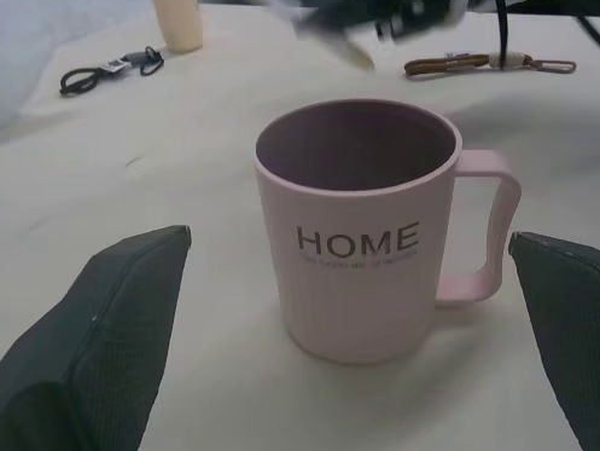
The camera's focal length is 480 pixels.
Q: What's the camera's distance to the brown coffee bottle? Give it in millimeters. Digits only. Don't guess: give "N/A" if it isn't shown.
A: N/A
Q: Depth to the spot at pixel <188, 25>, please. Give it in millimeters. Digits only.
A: 642
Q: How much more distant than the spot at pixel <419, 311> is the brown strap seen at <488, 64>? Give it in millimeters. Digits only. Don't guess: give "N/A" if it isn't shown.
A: 278
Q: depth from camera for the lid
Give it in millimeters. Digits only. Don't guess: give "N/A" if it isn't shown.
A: N/A
